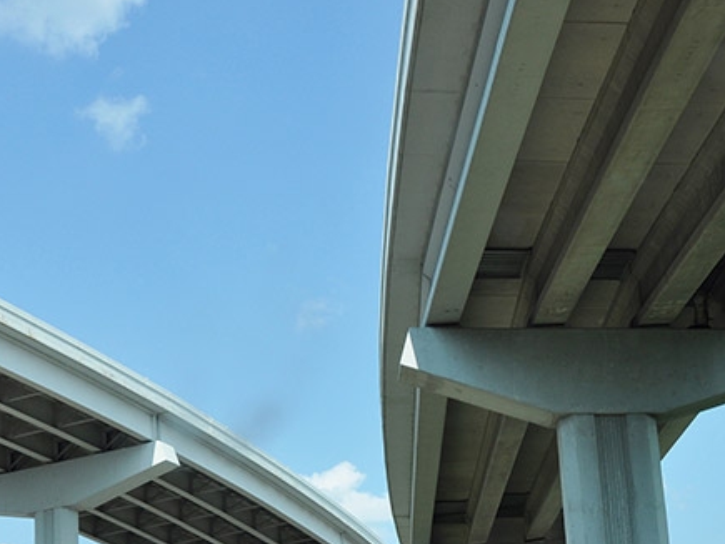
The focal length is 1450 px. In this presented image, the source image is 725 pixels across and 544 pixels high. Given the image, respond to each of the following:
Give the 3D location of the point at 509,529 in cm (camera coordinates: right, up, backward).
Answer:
(432, -760, -4228)

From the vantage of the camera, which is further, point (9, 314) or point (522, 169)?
point (9, 314)

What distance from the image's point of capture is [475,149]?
15.6m

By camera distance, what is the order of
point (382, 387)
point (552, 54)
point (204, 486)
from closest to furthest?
1. point (552, 54)
2. point (382, 387)
3. point (204, 486)

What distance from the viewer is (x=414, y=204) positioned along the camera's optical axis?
1944 cm

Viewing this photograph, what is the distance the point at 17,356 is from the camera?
133 feet

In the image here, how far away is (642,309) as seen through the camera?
21.9 meters

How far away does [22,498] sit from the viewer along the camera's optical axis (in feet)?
155

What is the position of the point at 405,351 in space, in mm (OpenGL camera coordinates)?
(657, -1198, -21937)

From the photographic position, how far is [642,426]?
21540mm

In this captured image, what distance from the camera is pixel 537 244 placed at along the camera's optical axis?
20929 mm

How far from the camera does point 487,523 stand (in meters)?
38.8

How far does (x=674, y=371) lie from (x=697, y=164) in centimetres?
433

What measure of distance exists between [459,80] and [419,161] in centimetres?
229

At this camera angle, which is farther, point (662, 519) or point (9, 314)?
point (9, 314)

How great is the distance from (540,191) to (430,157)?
199 centimetres

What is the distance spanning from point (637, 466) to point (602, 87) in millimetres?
7051

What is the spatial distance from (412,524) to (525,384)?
17.3 m

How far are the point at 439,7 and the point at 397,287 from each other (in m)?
8.36

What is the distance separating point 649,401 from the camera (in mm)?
21663

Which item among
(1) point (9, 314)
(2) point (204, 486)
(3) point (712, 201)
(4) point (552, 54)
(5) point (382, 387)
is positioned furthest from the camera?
(2) point (204, 486)

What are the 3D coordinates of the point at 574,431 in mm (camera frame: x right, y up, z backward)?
(3156, -2372, -21401)

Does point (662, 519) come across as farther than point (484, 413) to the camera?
No
